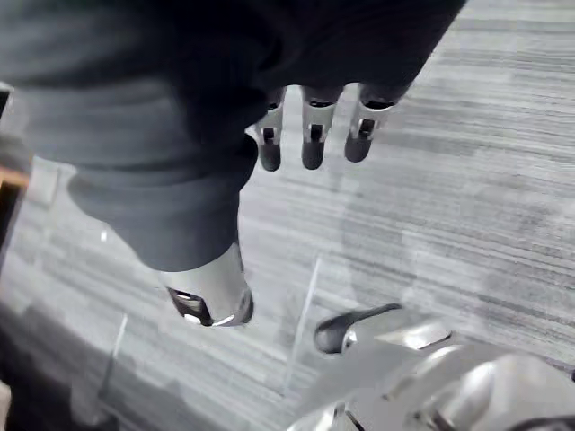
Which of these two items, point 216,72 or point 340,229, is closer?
point 216,72

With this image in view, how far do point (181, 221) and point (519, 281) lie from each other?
0.586 meters

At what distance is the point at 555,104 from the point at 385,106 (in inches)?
22.69

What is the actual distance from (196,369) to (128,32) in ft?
2.310

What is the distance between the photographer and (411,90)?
552mm

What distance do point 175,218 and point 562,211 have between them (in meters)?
0.632

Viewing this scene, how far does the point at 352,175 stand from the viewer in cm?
56.6

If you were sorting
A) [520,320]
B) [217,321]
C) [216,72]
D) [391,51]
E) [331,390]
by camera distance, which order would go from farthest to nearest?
[520,320] > [331,390] > [217,321] > [391,51] > [216,72]

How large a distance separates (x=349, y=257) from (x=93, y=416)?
77.1 centimetres

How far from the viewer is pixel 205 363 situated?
2.006 ft

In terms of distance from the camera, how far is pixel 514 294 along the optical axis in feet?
1.494

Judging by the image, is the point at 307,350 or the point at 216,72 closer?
the point at 216,72

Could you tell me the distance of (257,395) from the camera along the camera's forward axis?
56.4cm

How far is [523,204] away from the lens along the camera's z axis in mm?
470

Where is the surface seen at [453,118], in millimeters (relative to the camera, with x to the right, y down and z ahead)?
(333, -207, 521)

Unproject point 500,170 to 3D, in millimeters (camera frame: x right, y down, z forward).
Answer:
(398, -99, 487)

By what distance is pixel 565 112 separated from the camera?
18.16 inches

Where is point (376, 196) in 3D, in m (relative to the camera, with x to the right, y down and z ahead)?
(0.194, -0.059, 0.545)

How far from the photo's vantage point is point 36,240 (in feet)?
2.831

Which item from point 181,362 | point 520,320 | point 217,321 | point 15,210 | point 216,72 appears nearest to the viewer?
point 216,72

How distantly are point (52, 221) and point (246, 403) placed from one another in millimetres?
811

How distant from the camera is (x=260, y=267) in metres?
0.601

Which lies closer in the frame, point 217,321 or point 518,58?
point 217,321
